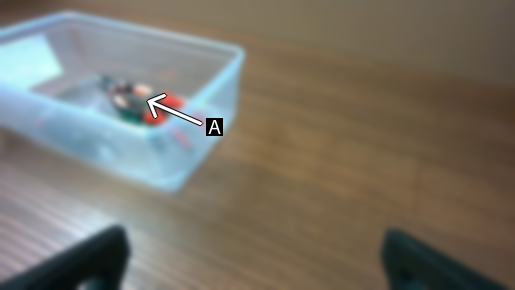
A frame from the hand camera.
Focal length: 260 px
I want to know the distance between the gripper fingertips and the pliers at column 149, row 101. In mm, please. 334 mm
